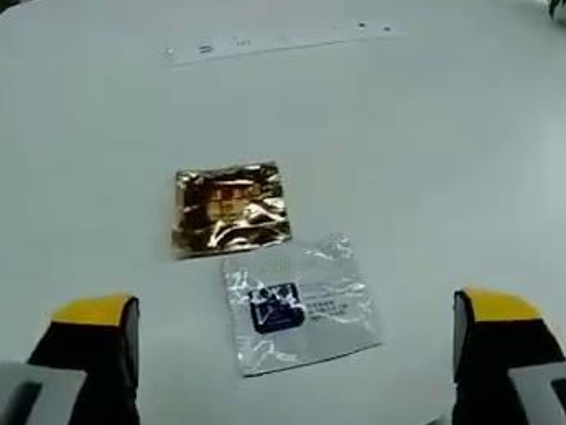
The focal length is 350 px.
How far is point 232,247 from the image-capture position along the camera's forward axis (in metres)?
0.181

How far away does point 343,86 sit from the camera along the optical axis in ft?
0.937

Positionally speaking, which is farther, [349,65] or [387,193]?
[349,65]

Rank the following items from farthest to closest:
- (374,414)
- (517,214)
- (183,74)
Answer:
1. (183,74)
2. (517,214)
3. (374,414)

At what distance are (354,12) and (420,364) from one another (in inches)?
17.67

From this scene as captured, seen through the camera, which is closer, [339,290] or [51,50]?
[339,290]

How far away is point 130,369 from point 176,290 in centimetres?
8.3

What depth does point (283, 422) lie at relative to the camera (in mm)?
125

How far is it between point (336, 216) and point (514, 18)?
617 millimetres

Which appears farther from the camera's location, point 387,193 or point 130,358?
point 387,193

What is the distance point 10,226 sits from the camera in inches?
7.10

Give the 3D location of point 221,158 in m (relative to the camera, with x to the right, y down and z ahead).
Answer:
(-0.041, -0.034, 0.225)

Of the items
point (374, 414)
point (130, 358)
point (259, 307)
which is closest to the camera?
point (130, 358)

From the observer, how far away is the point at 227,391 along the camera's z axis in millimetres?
134

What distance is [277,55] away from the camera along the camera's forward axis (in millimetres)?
325

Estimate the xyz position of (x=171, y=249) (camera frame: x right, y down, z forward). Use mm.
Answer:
(-59, 21, 179)

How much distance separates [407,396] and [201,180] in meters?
0.165

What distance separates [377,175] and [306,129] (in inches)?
2.54

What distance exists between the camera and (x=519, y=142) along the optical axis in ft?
0.782

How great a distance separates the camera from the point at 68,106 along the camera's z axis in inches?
10.57

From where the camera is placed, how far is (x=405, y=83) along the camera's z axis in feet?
0.964

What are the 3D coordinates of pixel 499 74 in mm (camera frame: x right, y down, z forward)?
(247, -144, 316)

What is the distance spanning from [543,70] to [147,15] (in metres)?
0.569
